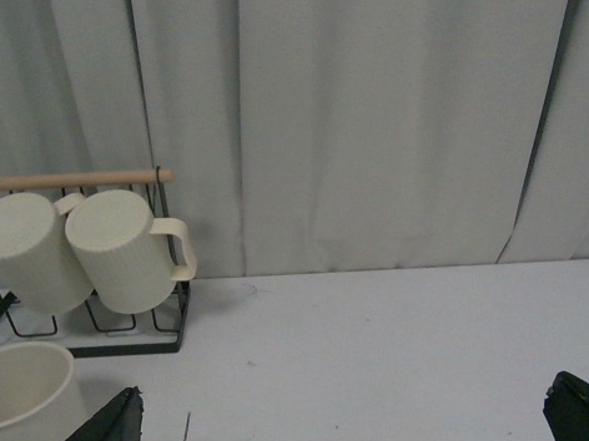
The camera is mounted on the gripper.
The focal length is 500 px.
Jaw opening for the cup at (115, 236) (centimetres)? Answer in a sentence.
The cup at (115, 236) is approximately 9.4 centimeters in width.
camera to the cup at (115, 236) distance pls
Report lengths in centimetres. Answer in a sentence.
Relative to the camera, the cup at (115, 236) sits at a depth of 42.2 centimeters.
